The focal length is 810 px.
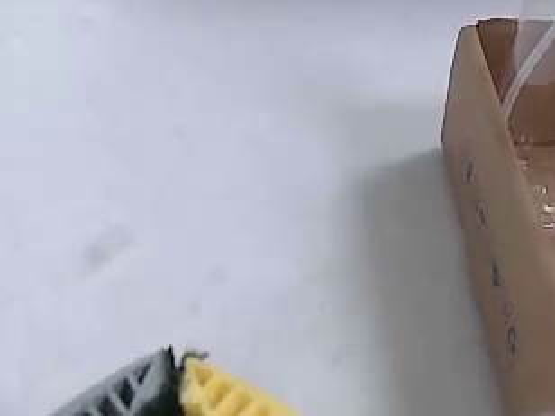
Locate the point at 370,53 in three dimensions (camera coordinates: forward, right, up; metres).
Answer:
(0.404, 0.046, 0.076)

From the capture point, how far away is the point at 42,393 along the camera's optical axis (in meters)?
0.265

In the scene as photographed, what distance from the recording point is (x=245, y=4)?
1.467 ft

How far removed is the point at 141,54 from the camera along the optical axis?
418 millimetres

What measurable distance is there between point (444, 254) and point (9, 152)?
0.194m

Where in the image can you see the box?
[501, 290]

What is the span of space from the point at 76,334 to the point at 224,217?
0.077 meters

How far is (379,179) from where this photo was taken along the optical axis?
1.110 ft

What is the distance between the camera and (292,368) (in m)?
0.274

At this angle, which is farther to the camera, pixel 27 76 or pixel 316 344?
pixel 27 76

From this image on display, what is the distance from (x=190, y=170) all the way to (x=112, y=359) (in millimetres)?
102

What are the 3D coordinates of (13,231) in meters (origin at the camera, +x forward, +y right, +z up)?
(0.323, -0.106, -0.009)

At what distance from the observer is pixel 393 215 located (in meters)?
0.322

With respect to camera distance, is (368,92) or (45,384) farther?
(368,92)

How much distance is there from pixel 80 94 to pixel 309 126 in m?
0.116

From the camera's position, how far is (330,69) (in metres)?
0.397

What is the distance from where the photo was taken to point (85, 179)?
347mm
